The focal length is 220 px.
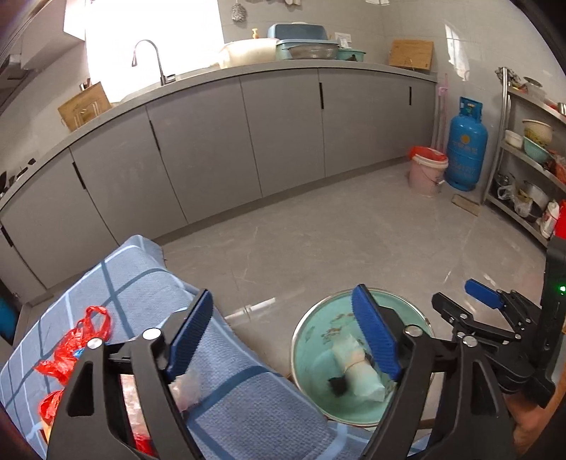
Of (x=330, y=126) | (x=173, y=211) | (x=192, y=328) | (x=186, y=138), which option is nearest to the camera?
(x=192, y=328)

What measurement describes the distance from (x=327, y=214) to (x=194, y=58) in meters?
1.323

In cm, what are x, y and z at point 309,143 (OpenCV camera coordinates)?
(15.3, -47.6, 110.2)

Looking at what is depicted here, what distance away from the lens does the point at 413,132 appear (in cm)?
135.6

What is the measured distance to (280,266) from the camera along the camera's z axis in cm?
91.5

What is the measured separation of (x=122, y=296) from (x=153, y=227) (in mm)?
882

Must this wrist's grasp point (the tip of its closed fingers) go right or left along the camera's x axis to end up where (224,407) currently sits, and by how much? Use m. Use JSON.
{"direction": "left", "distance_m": 0.047}

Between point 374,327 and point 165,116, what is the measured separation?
39.12 inches

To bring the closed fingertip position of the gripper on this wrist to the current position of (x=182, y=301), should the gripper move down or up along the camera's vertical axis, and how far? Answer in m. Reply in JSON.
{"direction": "down", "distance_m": 0.050}

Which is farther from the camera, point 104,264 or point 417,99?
point 417,99

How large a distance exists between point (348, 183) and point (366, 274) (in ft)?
2.391

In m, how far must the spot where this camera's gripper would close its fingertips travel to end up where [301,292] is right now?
0.707

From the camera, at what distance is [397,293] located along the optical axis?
0.726 meters

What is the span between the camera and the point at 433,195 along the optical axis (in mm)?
1152

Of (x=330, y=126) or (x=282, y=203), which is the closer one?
(x=330, y=126)

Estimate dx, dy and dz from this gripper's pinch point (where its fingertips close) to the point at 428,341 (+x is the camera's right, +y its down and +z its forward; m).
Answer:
(0.060, 0.009, -0.066)

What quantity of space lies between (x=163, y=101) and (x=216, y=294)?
844mm

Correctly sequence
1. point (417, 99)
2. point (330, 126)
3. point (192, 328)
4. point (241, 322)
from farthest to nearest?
point (417, 99), point (330, 126), point (241, 322), point (192, 328)

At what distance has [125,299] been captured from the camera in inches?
9.28

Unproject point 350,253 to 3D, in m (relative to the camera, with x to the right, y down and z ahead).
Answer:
(0.305, 0.094, 0.914)

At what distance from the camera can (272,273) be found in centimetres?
89.4

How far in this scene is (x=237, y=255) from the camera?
3.262 feet

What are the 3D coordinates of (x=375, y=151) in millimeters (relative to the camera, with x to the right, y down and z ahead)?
(644, -548, 1318)

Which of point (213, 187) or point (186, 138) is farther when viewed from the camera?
point (213, 187)

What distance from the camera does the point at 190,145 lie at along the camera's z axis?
2.828ft

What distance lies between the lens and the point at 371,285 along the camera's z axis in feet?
2.549

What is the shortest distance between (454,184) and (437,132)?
0.530 metres
